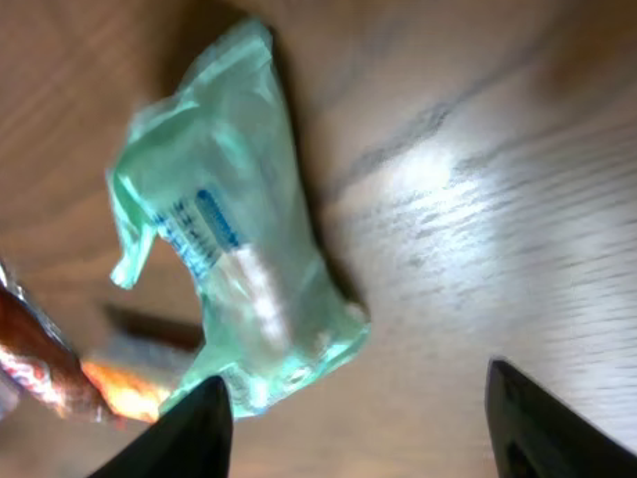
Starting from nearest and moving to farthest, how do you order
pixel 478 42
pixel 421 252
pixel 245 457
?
1. pixel 478 42
2. pixel 421 252
3. pixel 245 457

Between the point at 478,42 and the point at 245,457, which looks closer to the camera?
the point at 478,42

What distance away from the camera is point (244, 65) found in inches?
4.92

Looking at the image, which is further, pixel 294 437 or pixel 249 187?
pixel 294 437

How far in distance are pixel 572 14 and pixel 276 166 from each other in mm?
86

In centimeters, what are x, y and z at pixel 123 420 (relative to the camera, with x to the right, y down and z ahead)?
(-15.5, 14.6, 36.9)

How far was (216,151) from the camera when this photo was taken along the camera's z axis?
12.7 centimetres

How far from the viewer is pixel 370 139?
0.137m

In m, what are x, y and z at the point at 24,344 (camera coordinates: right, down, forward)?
(-0.174, 0.063, 0.276)

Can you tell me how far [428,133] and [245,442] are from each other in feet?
0.885

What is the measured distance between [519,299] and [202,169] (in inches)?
4.62

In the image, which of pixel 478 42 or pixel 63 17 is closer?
pixel 478 42

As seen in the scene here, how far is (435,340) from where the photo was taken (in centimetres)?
18.7

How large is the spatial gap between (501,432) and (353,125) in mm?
92

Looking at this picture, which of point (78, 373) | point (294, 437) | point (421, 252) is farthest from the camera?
point (78, 373)

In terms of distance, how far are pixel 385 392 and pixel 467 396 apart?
0.132 feet

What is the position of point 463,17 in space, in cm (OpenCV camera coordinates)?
(3.6, -5.4, 10.8)

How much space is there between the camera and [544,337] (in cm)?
16.7

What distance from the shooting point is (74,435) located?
1.435 feet

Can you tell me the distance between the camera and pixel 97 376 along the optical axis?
24.7cm

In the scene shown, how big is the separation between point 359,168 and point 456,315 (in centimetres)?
7.3

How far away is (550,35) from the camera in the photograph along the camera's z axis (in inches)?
4.08

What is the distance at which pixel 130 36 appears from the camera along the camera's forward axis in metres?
0.141
